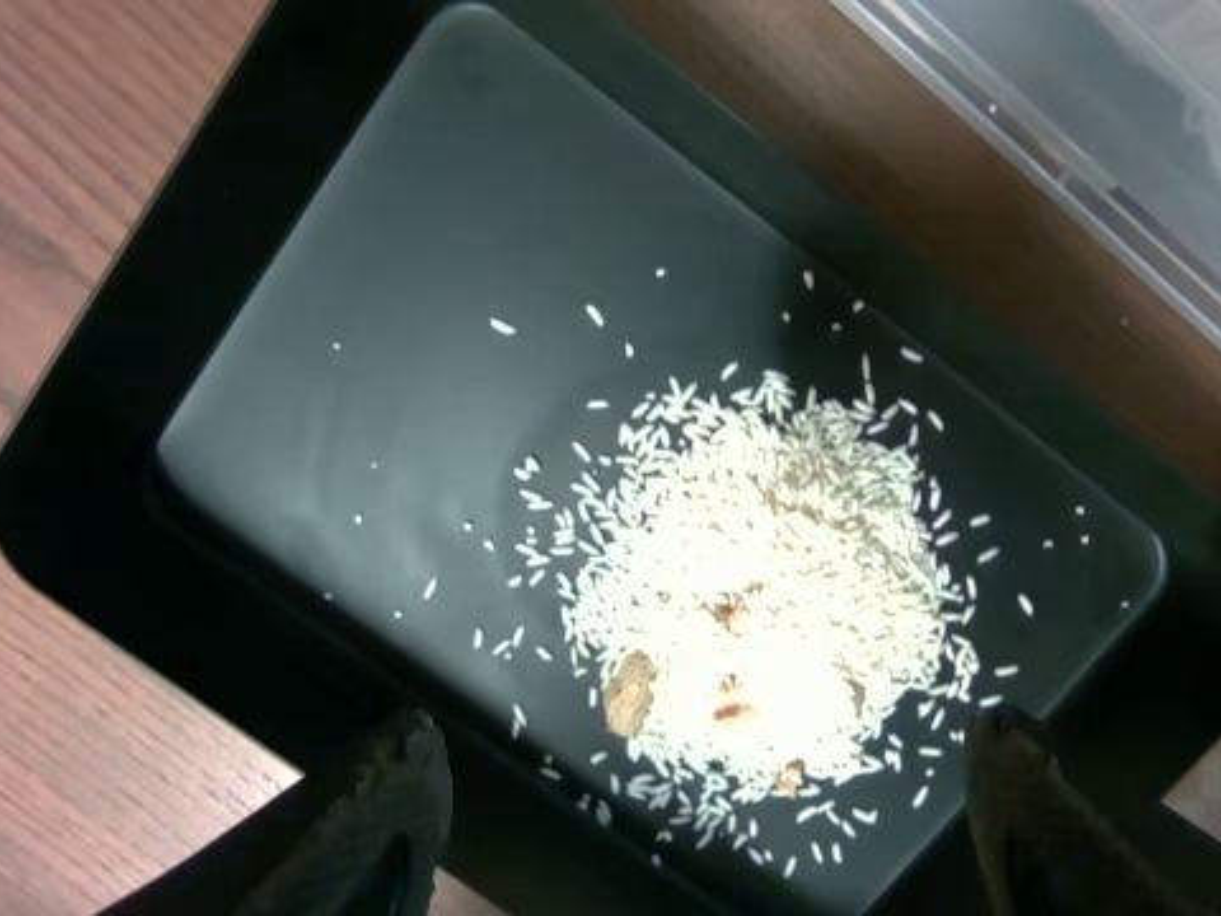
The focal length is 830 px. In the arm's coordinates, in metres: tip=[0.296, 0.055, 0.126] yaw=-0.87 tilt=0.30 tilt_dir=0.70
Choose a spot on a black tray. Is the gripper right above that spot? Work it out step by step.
Black tray: at (520, 189)
Going straight down, the gripper lands at: (695, 510)
Offset right in the picture ≈ -0.045 m
Offset up in the picture ≈ 0.084 m
Picture right, in the arm's axes = (cos(yaw), sin(yaw)) = (cos(-0.87), sin(-0.87)) = (0.645, -0.764)
Picture up, in the arm's axes = (-sin(yaw), cos(yaw)) = (0.764, 0.645)
Move = offset right · picture right + offset up · picture up = -0.045 · (0.645, -0.764) + 0.084 · (0.764, 0.645) = (0.035, 0.089) m
New position = tip + move = (0.296, 0.055) + (0.035, 0.089) = (0.331, 0.144) m
Distance to move = √(0.035² + 0.089²) = 0.096 m
Lined up (within 0.02 m)? 0.096 ≥ 0.02, so no
